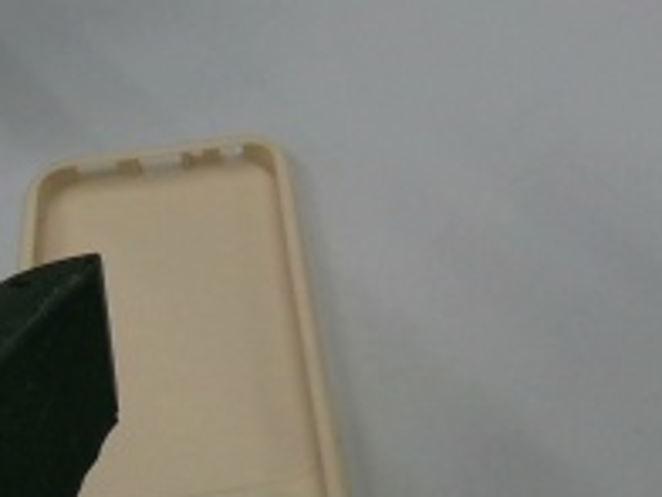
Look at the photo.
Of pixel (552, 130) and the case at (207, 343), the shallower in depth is the case at (207, 343).
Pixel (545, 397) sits 19cm from the camera.
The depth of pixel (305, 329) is 20cm.
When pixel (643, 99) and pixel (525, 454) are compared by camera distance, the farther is pixel (643, 99).
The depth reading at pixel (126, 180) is 24cm.
